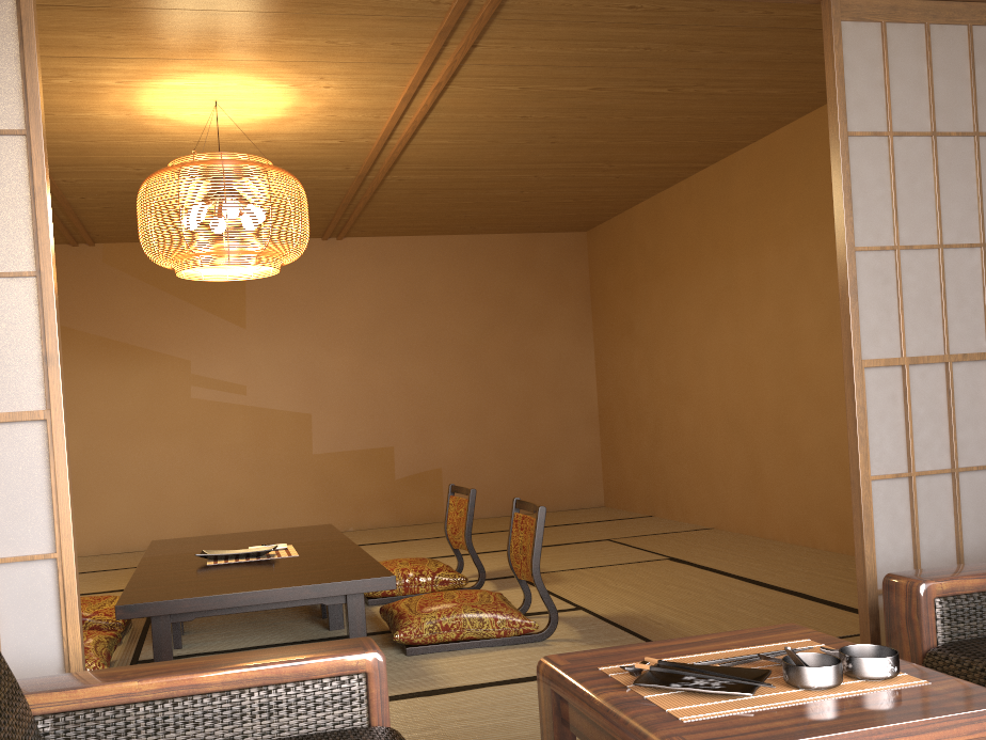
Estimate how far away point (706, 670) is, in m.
1.46
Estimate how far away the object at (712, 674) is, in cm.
144.3
